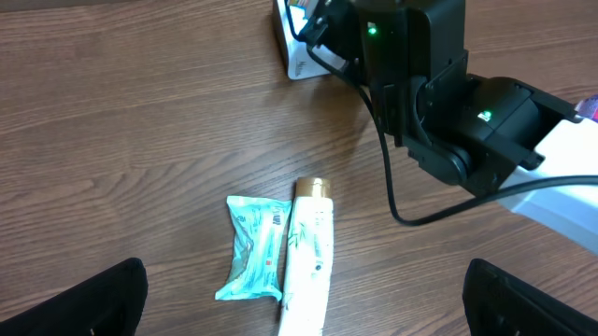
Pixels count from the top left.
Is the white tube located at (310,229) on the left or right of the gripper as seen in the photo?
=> right
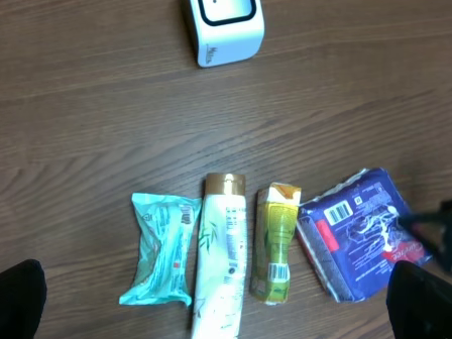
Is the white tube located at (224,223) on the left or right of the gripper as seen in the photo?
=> right
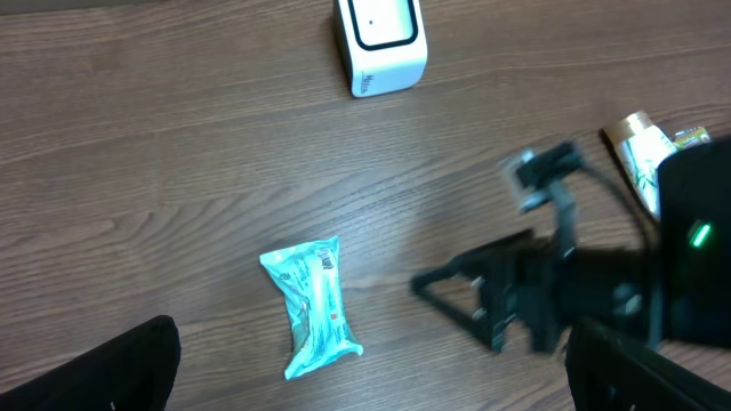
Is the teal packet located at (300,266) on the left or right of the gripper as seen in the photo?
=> left
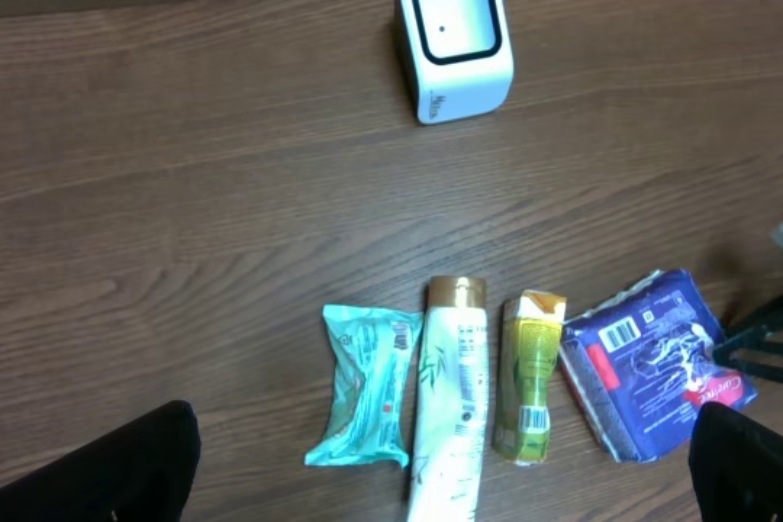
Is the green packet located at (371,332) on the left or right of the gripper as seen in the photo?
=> left
